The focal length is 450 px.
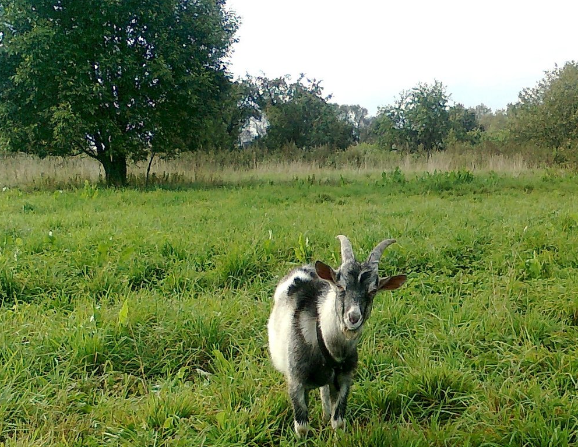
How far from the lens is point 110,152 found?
12051 millimetres

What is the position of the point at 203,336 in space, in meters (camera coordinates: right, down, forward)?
(-0.58, 0.77, 3.10)

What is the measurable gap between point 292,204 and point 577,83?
19860mm

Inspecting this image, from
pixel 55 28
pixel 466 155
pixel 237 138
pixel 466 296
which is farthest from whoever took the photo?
pixel 237 138

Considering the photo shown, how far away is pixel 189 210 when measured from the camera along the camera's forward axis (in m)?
7.48

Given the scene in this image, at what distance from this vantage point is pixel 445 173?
459 inches

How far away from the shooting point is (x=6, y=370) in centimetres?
264

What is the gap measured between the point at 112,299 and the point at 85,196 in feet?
18.5

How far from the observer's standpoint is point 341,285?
76.7 inches

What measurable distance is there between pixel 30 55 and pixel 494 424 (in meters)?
11.8

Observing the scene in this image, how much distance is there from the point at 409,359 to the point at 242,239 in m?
2.61

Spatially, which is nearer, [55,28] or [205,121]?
[55,28]

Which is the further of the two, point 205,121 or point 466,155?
point 466,155

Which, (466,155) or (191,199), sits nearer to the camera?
(191,199)

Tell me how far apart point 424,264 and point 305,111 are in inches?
991

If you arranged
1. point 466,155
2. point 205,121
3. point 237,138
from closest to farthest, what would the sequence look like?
1. point 205,121
2. point 466,155
3. point 237,138

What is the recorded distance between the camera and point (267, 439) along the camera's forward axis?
7.37ft

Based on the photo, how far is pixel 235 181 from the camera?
1384cm

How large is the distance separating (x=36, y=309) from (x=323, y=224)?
11.4 ft

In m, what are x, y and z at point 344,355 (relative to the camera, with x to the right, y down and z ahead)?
(0.26, 0.61, 2.11)

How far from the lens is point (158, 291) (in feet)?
13.0

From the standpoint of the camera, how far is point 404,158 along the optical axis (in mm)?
18909

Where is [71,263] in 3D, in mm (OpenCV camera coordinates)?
(-2062, 382, 4320)
